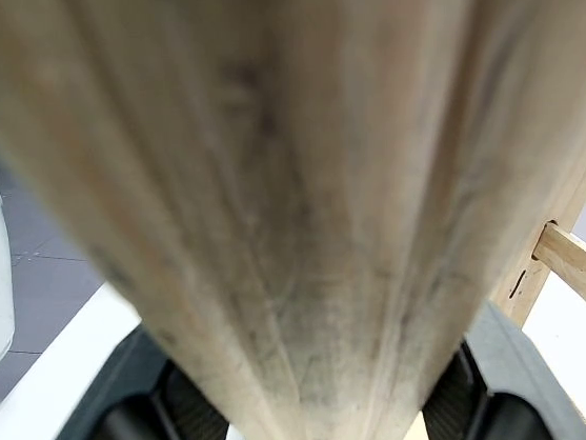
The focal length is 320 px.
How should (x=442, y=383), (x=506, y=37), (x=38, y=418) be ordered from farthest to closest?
1. (x=38, y=418)
2. (x=442, y=383)
3. (x=506, y=37)

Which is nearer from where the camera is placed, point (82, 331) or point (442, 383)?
point (442, 383)

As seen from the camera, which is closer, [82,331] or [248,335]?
[248,335]

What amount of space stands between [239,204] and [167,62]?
0.77 inches

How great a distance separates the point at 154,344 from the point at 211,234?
0.032 m

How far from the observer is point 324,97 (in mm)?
41

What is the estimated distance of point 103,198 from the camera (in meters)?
0.048

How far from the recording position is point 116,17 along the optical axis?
4.0 cm

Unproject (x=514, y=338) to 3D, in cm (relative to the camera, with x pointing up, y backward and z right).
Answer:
(-2.4, -6.0, 4.4)

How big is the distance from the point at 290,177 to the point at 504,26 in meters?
0.033

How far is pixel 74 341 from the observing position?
0.283 meters

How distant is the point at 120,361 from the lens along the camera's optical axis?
2.49 inches

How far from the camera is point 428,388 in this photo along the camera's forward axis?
0.065 m

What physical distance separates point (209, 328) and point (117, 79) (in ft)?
0.131

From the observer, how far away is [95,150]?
1.78 inches

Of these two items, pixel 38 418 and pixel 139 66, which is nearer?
pixel 139 66

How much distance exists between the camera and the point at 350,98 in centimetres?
4.0

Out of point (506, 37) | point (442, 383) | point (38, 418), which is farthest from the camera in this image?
point (38, 418)

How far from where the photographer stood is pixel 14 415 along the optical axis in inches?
8.87

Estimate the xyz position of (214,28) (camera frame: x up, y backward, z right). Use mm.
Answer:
(22, -39, -9)

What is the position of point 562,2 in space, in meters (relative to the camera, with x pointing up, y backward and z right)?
(0.027, -0.037, 0.033)

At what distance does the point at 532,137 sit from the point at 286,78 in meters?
0.035

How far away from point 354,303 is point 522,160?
0.033 metres
